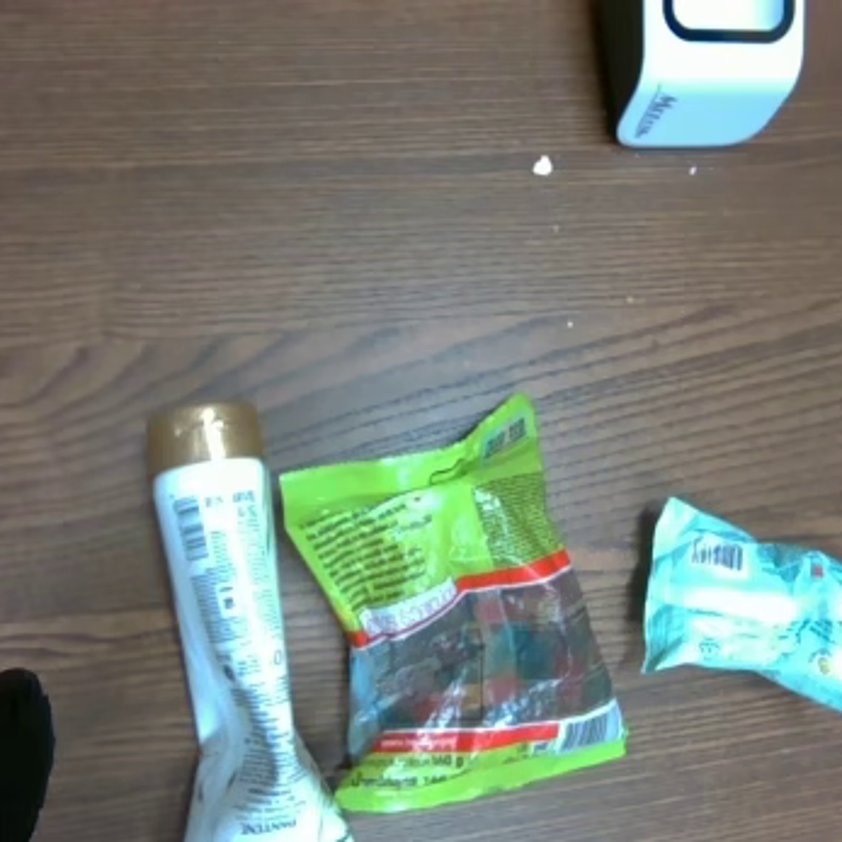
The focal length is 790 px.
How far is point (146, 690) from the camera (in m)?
0.346
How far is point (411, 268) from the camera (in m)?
0.404
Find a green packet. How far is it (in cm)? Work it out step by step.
Location: (486, 714)
Edges: (395, 458), (490, 792)
Apparent size = √((490 - 395)² + (792 - 458)²) = 347 px
Real size ≈ 15.5 cm
Distance from the camera = focal length · real size / apparent size = 790 · 15.5 / 347 = 35.3 cm
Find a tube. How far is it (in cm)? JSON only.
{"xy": [265, 821], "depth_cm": 30.0}
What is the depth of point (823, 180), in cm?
46.4
